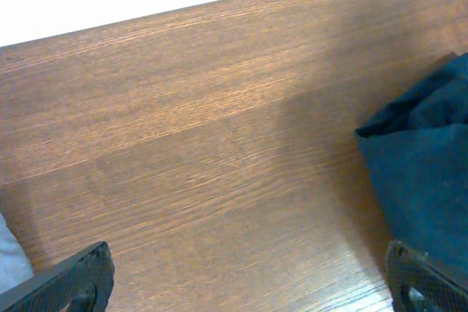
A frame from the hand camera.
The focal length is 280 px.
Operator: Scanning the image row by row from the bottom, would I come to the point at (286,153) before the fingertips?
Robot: No.
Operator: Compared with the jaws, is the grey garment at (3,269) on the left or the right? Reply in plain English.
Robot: Left, no doubt.
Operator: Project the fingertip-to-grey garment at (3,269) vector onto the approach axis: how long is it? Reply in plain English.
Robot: Around 10.9 centimeters to go.
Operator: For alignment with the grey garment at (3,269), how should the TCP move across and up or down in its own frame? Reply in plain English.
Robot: The in-plane displacement from the gripper axis to the grey garment at (3,269) amounts to 22.3 centimeters left and 12.9 centimeters down.
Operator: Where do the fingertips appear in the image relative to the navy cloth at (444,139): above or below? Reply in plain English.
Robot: The fingertips appear below the navy cloth at (444,139) in the image.
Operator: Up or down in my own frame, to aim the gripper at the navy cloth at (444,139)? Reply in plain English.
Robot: To aim directly at the navy cloth at (444,139), the end effector must shift, in its own frame, down.
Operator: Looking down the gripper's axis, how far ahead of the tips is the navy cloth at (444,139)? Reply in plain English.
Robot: Approximately 19.0 centimeters.
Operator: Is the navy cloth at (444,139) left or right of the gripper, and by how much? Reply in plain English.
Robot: 19.5 centimeters right to line up with the navy cloth at (444,139).
